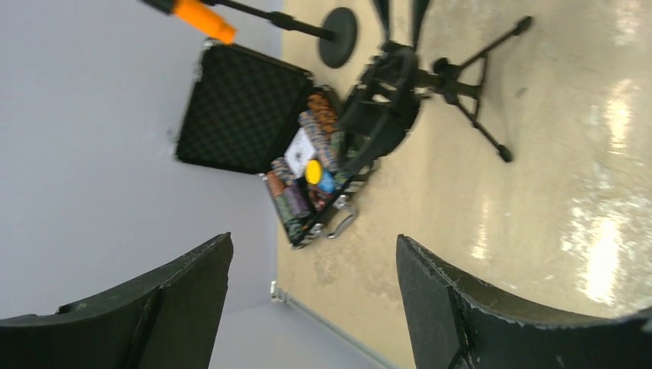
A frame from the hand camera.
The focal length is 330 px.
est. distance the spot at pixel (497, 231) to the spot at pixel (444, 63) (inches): 8.6
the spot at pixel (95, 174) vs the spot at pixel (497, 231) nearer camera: spot at pixel (497, 231)
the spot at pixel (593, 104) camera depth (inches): 13.3
